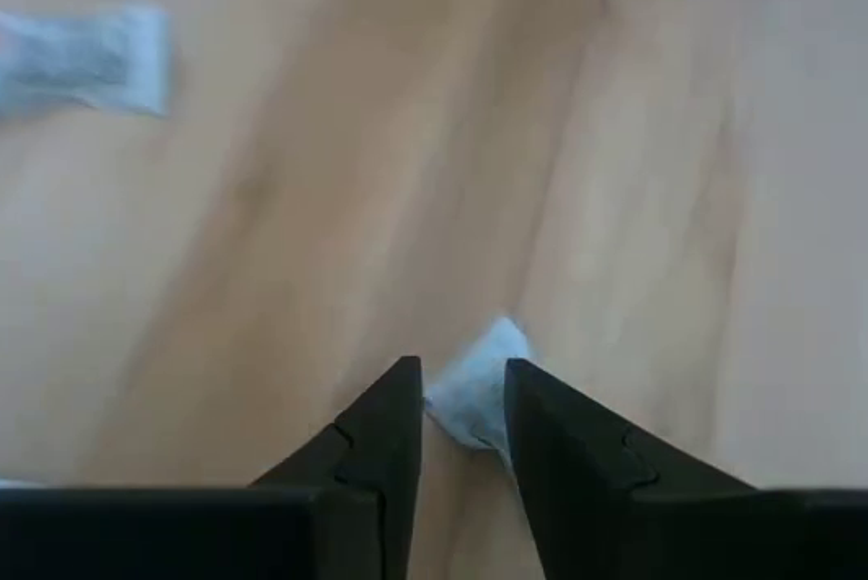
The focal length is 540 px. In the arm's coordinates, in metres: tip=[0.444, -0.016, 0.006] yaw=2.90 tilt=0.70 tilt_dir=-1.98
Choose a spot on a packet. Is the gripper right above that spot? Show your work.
Packet: pixel (473, 397)
Spot straight below the gripper: (452, 386)
Offset right in the image ≈ 0.005 m
Offset up in the image ≈ -0.003 m
Image right, in the arm's axes = (cos(yaw), sin(yaw)) = (cos(2.90), sin(2.90)) = (-0.971, 0.239)
Image up, in the arm's axes = (-sin(yaw), cos(yaw)) = (-0.239, -0.971)
Move = offset right × image right + offset up × image up = 0.005 × (-0.971, 0.239) + (-0.003) × (-0.239, -0.971) = (-0.004, 0.004) m
Target = tip + move = (0.444, -0.016) + (-0.004, 0.004) = (0.440, -0.012) m
Distance to move = √((-0.004)² + 0.004²) = 0.006 m
Lined up (within 0.02 m)? 0.006 < 0.02, so yes
